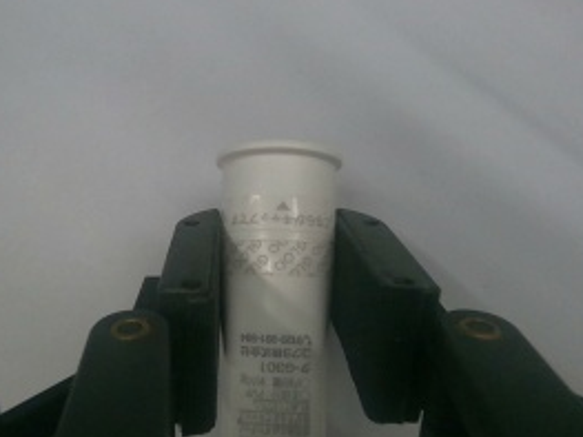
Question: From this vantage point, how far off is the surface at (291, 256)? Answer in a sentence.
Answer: The range from the camera to the surface at (291, 256) is 3.7 inches.

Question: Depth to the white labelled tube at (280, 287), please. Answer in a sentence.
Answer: The camera sees the white labelled tube at (280, 287) at a depth of 3.3 inches.

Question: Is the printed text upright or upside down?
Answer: Upside down

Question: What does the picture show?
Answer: A white cylindrical tube with printed Japanese text sits between two dark gripper fingers against a plain pale background.

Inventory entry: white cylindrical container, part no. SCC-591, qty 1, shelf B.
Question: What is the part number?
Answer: SCC-591

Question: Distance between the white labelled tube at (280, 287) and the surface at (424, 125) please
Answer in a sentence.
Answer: Taking depth into account, the white labelled tube at (280, 287) and the surface at (424, 125) are 2.8 inches apart.

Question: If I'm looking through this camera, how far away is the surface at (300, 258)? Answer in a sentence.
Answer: From the lens, the surface at (300, 258) is about 3.7 inches away.

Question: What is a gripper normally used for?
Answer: It is used to grasp and hold objects so they can be moved.

